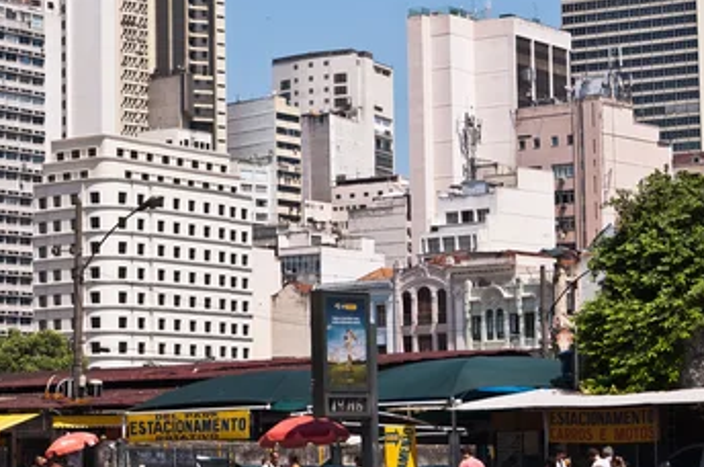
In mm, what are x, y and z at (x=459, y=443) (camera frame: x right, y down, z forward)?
(2681, 5246, 50370)

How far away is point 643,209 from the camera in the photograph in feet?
186

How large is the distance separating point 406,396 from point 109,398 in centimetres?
1401

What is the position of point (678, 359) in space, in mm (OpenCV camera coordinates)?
(7874, 3037, 48874)

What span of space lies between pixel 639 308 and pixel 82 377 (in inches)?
671

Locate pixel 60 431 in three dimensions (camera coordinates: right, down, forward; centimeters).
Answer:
(-859, 583, 5875)

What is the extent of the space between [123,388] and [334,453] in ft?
45.8

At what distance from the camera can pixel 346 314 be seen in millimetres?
41493

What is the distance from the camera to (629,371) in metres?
50.7

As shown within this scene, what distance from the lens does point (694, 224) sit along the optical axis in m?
55.8

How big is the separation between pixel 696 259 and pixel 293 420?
47.3 ft

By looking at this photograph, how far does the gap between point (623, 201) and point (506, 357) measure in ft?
32.0

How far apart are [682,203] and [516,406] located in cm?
1441

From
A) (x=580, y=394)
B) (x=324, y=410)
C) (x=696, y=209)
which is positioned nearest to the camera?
(x=324, y=410)

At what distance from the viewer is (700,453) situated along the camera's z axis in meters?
41.7

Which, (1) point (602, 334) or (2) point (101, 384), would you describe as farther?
(2) point (101, 384)

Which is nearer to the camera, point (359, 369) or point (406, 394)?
point (359, 369)

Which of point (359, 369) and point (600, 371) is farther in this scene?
point (600, 371)

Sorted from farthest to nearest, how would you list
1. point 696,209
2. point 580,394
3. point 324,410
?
point 696,209 > point 580,394 > point 324,410

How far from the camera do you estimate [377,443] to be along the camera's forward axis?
40.9 meters

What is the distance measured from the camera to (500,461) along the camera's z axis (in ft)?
159

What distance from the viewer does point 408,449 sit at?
1772 inches

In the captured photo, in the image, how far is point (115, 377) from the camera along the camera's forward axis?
67.2 metres
